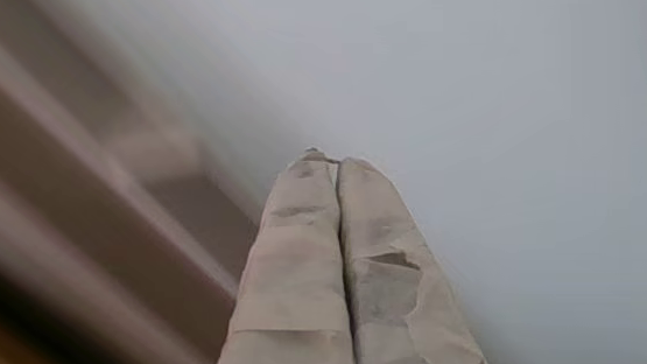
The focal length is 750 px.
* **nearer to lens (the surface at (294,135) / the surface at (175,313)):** the surface at (294,135)
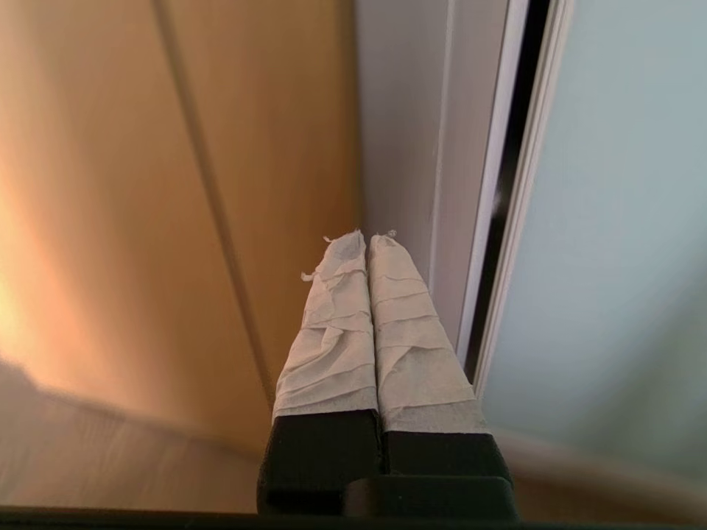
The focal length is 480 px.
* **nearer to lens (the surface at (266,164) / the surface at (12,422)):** the surface at (266,164)
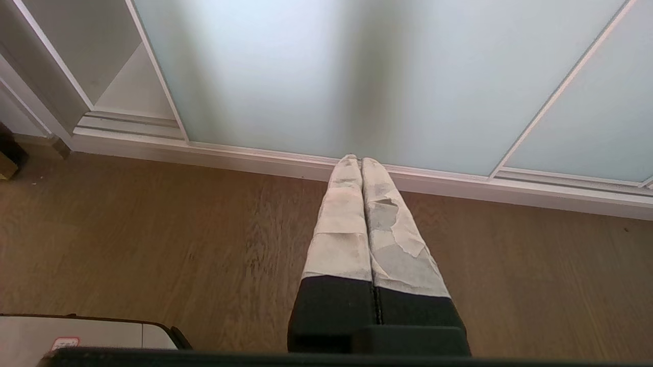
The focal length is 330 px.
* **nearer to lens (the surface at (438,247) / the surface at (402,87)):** the surface at (402,87)
